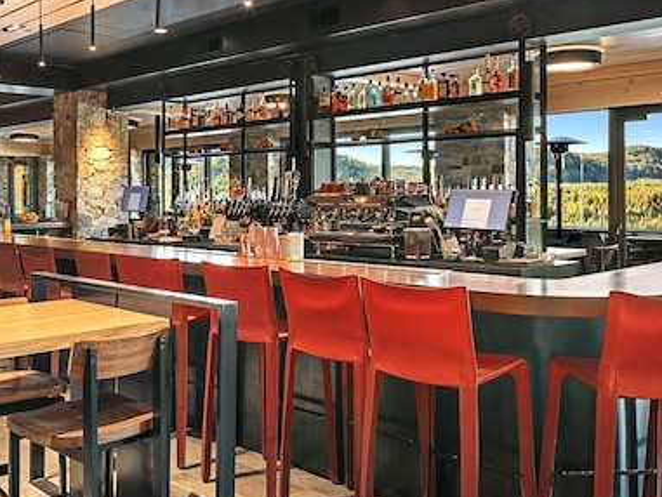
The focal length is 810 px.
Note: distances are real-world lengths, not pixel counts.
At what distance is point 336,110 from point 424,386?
5183mm

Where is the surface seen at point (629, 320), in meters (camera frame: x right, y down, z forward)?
(0.90, 0.22, 2.54)

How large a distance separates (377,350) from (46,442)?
1.17 metres

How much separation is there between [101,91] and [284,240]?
6.89m

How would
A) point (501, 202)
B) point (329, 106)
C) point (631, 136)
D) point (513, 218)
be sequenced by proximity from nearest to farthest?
point (501, 202) → point (513, 218) → point (329, 106) → point (631, 136)

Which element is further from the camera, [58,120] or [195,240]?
[58,120]

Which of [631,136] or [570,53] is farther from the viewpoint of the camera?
[631,136]

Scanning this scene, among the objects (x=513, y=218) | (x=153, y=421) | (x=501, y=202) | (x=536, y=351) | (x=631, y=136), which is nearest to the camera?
(x=153, y=421)

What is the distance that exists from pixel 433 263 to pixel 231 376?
2815 mm

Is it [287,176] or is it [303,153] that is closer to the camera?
[287,176]

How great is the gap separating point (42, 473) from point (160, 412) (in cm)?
137

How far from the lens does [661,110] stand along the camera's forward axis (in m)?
10.0

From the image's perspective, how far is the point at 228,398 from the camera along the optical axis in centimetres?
257

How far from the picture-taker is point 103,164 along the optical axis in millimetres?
10520

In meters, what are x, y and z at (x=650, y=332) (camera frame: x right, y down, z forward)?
(0.96, 0.26, 2.55)

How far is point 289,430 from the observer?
10.5 feet

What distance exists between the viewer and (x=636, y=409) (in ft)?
10.3

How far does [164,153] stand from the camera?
402 inches

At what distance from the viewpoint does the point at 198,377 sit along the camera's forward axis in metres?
4.46

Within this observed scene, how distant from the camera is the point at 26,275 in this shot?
207 inches

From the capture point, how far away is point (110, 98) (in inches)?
413

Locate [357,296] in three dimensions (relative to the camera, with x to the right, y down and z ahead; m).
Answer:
(0.09, 0.18, 3.00)

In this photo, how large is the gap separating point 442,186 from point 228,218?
2.63 m
